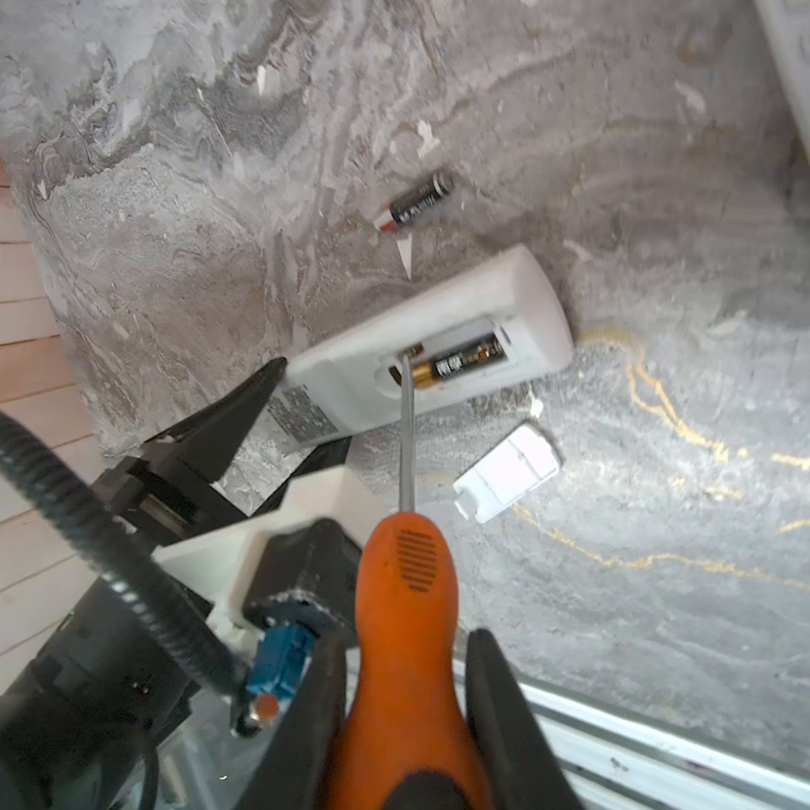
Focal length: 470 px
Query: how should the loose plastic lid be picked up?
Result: Gently, by its edges
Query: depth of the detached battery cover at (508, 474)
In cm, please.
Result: Roughly 22.8 centimetres
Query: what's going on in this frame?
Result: A robot gripper holds an orange-handled tool with its metal tip in the open compartment of a white device, while another black gripper is at the device's other end on a grey marbled surface.
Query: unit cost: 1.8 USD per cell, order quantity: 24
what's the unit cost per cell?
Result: 1.8 USD
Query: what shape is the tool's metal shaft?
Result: It's a long, thin, straight rod.
